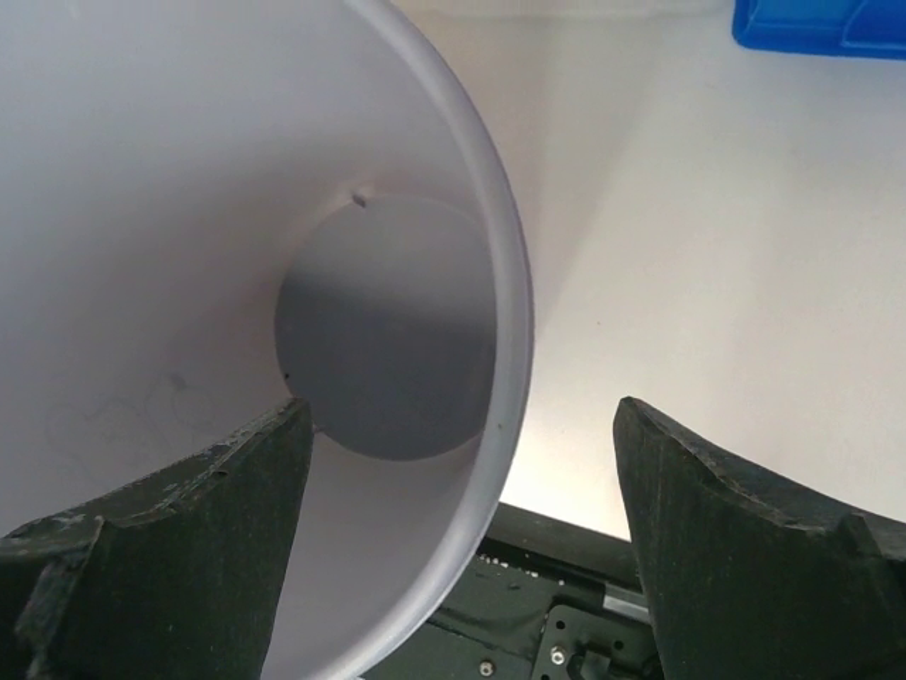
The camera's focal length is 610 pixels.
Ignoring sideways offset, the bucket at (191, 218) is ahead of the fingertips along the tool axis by 0.17m.
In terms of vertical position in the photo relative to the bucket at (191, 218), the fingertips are further down.
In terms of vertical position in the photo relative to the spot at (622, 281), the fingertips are further down.
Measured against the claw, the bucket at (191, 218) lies left.
